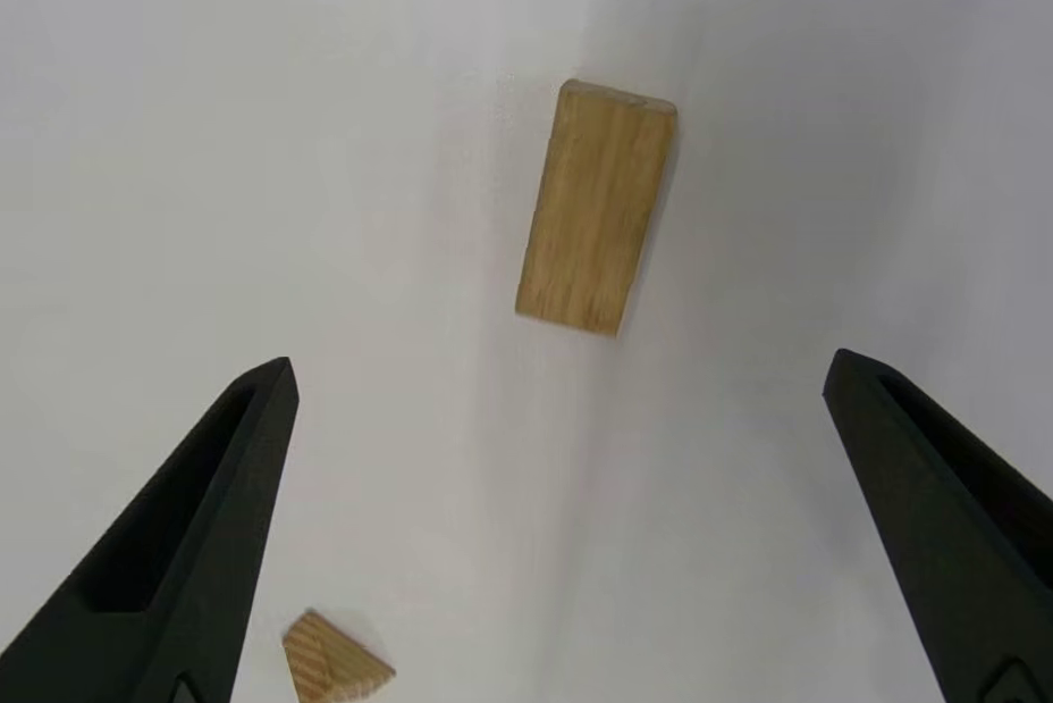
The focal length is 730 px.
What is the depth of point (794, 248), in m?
0.208
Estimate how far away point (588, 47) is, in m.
0.193
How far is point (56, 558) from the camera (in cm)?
32.0
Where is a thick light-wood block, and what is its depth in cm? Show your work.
Position in the image: (614, 125)
Edge pixels: (566, 324), (621, 92)
Apparent size = √((621 - 566)² + (324 - 92)²) = 238 px
Physical size ≈ 5.7 cm
Distance = focal length · physical size / apparent size = 730 · 5.7 / 238 = 17.5 cm
